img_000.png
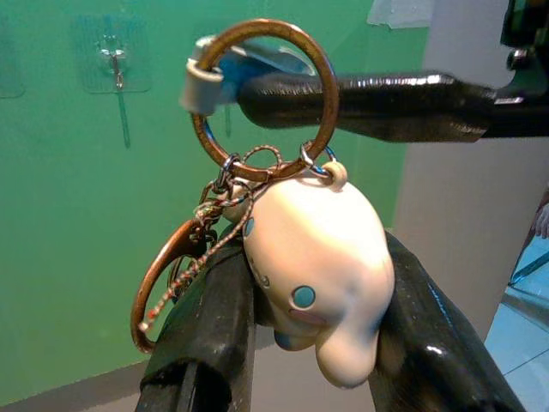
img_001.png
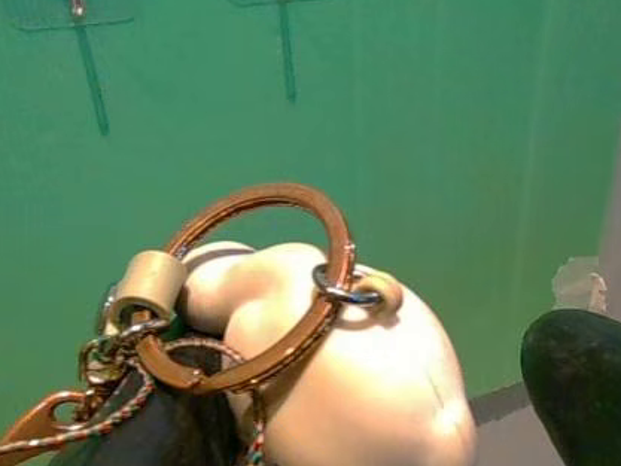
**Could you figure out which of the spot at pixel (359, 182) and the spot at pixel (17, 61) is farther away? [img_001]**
The spot at pixel (359, 182), I'd say.

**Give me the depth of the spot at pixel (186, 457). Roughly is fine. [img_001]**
Somewhere near 70 mm.

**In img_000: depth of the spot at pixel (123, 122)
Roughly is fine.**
280 mm or so.

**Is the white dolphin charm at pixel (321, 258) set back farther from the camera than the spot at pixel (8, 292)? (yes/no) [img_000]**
No.

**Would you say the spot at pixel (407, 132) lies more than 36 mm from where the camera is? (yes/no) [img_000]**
Yes.

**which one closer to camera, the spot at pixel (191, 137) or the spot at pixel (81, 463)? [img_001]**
Should be the spot at pixel (81, 463).

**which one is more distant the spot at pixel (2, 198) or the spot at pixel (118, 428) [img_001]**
It's the spot at pixel (2, 198).

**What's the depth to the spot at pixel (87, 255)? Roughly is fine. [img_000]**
Approximately 309 mm.

